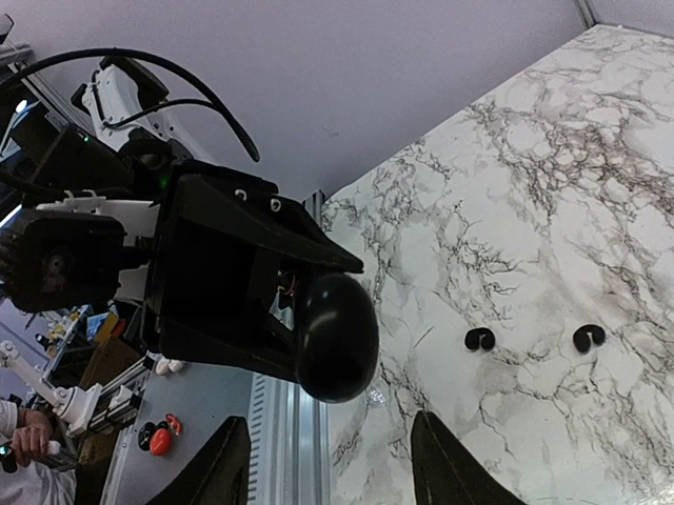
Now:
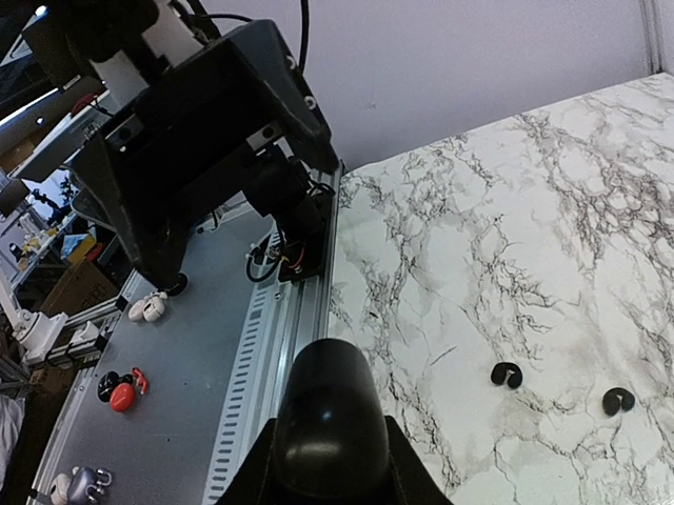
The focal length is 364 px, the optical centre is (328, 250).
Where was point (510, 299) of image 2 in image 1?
[476, 272]
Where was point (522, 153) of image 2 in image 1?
[474, 140]
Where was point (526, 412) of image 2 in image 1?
[503, 368]
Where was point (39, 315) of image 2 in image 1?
[75, 389]
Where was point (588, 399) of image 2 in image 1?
[560, 342]
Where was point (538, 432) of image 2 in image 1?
[518, 384]
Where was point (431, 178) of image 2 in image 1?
[397, 186]
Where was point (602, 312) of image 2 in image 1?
[562, 261]
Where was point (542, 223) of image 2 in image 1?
[497, 198]
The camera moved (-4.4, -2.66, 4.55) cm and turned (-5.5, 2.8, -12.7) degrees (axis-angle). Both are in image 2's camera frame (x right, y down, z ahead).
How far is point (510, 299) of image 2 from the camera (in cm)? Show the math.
Match in image 1: (476, 272)
Lens distortion: too large to triangulate
Depth ~ 31.4 cm
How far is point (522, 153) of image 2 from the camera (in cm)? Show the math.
Match in image 1: (474, 140)
Lens distortion: too large to triangulate
Depth ~ 46.3 cm
